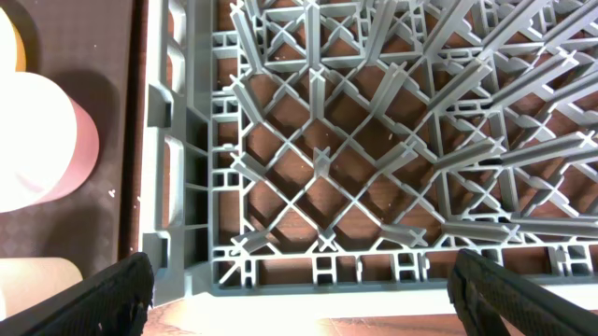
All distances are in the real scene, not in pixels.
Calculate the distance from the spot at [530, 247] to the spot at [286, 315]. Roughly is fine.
about 9 inches
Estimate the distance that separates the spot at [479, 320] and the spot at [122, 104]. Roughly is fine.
about 13 inches
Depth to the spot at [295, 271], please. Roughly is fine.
about 11 inches
